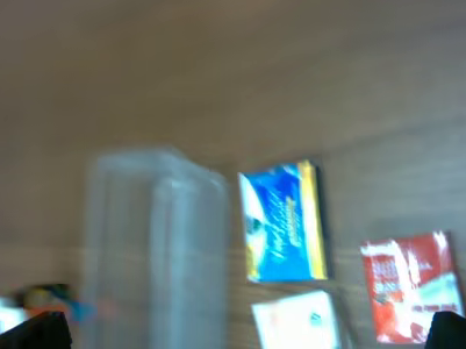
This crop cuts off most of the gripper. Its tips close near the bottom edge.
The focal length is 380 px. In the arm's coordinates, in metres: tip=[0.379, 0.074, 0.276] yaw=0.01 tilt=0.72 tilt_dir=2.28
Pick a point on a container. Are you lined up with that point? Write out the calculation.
Container: at (151, 342)
Going straight down, the gripper lands at: (393, 262)
Gap right in the picture ≈ -0.305 m
Gap up in the picture ≈ -0.121 m
Picture right, in the arm's axes = (cos(yaw), sin(yaw)) = (cos(0.01), sin(0.01)) = (1.000, 0.010)
Picture up, in the arm's axes = (-sin(yaw), cos(yaw)) = (-0.010, 1.000)
Move = gap right × picture right + gap up × picture up = -0.305 × (1.000, 0.010) + (-0.121) × (-0.010, 1.000) = (-0.304, -0.124) m
Goal = tip + move = (0.379, 0.074) + (-0.304, -0.124) = (0.075, -0.050) m
Distance to move = √((-0.304)² + (-0.124)²) = 0.328 m
Lined up (within 0.02 m)? 0.328 ≥ 0.02, so no
